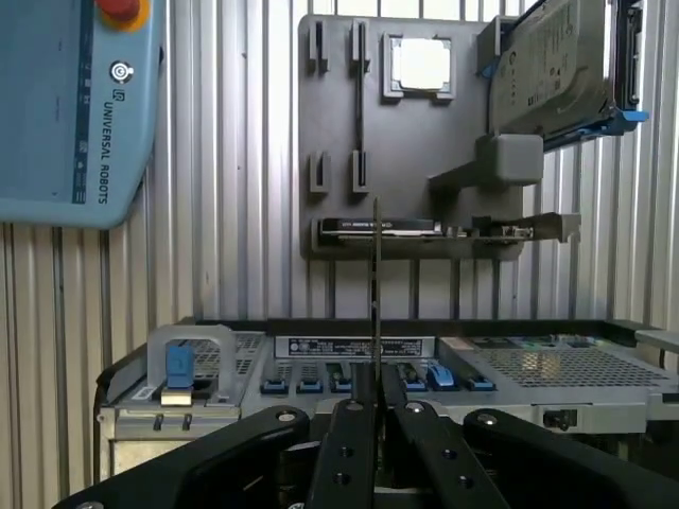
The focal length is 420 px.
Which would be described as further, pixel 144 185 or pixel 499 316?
pixel 499 316

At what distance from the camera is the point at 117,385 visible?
218 millimetres

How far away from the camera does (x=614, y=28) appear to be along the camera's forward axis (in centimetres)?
23.5

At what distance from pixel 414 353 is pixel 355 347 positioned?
0.174 ft

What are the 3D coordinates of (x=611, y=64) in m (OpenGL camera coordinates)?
(0.157, 0.112, -0.237)

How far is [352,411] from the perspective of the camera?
108 mm

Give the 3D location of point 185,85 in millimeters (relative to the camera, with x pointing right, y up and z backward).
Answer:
(-136, 154, -367)

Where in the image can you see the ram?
(376, 297)

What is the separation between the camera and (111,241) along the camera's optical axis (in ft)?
1.202

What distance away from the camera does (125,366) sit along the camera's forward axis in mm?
227

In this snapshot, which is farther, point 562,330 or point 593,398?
point 562,330

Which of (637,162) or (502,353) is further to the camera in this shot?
(637,162)

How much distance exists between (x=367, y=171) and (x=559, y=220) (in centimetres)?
16.3

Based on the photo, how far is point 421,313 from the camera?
0.397m

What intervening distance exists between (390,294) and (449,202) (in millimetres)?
101

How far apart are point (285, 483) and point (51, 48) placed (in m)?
0.373

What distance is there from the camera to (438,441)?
3.52 inches

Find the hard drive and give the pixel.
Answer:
(552, 64)

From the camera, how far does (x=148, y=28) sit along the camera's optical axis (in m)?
0.321
